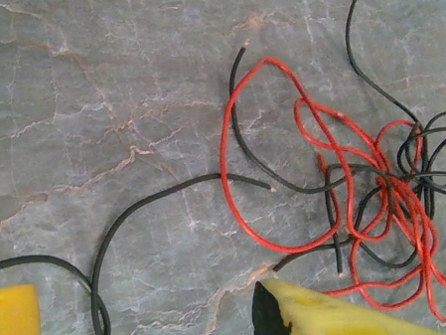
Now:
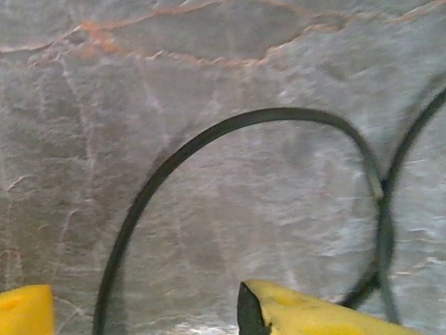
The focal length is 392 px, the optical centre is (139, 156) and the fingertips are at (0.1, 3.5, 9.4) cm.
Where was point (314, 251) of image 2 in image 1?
out of view
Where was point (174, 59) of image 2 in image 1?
out of view
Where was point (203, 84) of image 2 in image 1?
out of view
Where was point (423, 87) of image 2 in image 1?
[106, 222]
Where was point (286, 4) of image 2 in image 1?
[7, 194]
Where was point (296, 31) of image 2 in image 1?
[17, 208]
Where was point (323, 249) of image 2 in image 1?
out of view
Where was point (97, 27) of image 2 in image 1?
out of view
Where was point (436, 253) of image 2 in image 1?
[142, 321]
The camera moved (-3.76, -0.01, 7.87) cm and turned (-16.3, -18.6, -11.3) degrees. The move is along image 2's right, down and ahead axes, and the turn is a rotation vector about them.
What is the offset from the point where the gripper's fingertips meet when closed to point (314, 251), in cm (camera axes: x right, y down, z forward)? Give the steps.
Match in image 1: out of view, so can't triangulate
Depth by eye ≈ 11.3 cm
Right of the camera = (x - centre x) × depth / focal length = (314 - 139) × 11.3 / 392 = 5.0 cm
Down from the camera = (y - centre y) × depth / focal length = (251 - 156) × 11.3 / 392 = 2.7 cm
Offset = (right, down, depth) - fingertips = (5.0, 2.7, 11.3) - (0.1, 3.5, 9.4) = (4.9, -0.8, 1.9) cm
Between the fingers? no
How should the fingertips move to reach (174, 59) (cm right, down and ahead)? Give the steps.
Match in image 1: out of view, so can't triangulate
Depth by eye ≈ 10.1 cm
Right of the camera = (x - centre x) × depth / focal length = (174 - 139) × 10.1 / 392 = 0.9 cm
Down from the camera = (y - centre y) × depth / focal length = (59 - 156) × 10.1 / 392 = -2.5 cm
Offset = (right, down, depth) - fingertips = (0.9, -2.5, 10.1) - (0.1, 3.5, 9.4) = (0.8, -6.0, 0.7) cm
Between the fingers? no
